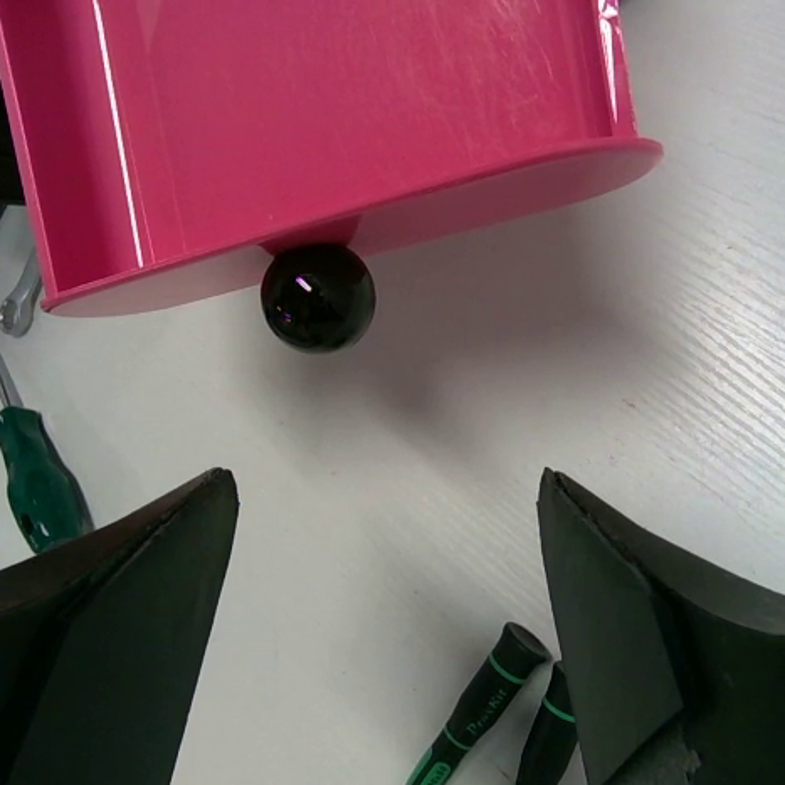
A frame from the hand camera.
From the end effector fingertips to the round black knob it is 0.052 m.
